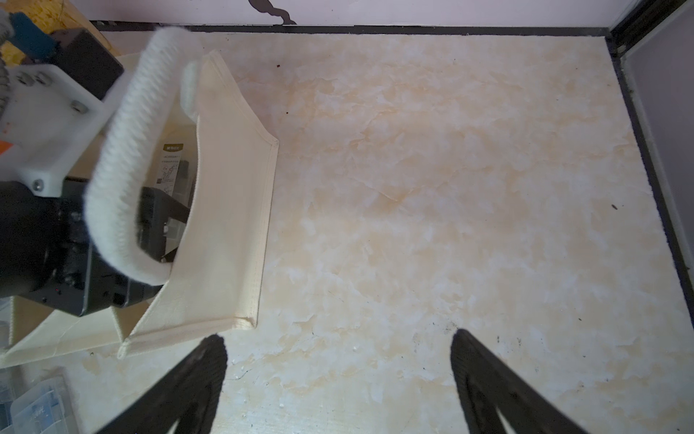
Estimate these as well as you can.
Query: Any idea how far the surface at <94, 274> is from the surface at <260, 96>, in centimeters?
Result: about 32.5 cm
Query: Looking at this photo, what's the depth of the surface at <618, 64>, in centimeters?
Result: about 39.0 cm
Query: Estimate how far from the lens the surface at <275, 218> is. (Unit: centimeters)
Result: about 32.7 cm
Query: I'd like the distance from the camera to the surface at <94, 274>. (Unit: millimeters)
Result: about 135 mm
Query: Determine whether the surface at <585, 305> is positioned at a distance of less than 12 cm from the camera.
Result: no
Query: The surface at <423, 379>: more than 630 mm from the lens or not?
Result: no
